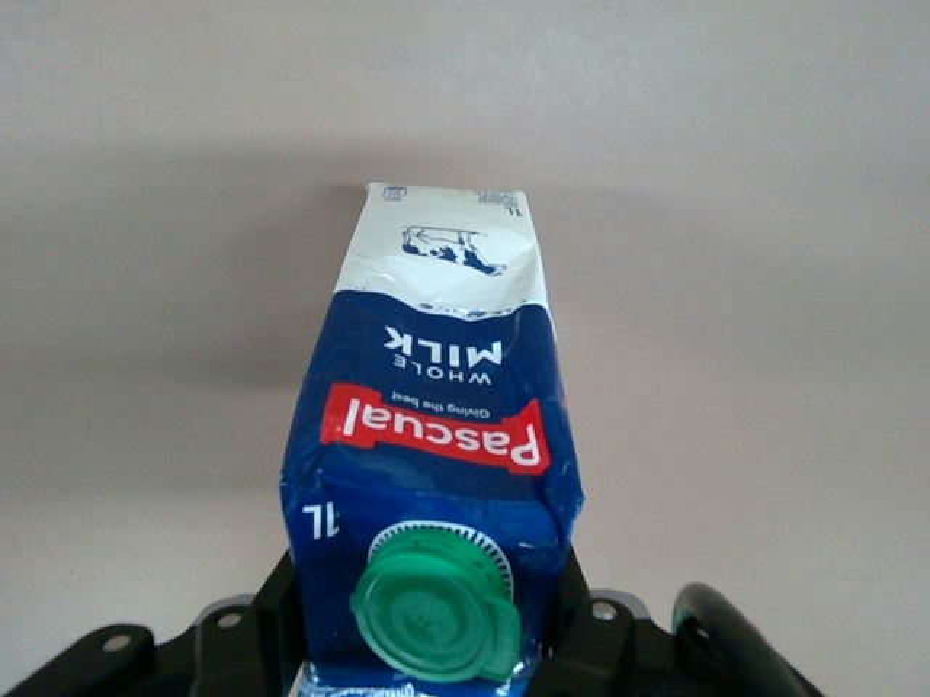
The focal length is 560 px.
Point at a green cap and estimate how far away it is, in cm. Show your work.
Position in the image: (433, 610)
Edges: (350, 604), (512, 604)
Span in the image = 512 − 350 = 162 px
Physical span ≈ 3.1 cm
Distance from the camera = focal length × physical span ÷ span in the image = 560 × 3.1 ÷ 162 = 10.7 cm
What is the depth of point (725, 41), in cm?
34.0
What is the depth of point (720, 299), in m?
0.406
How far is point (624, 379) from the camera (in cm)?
42.9
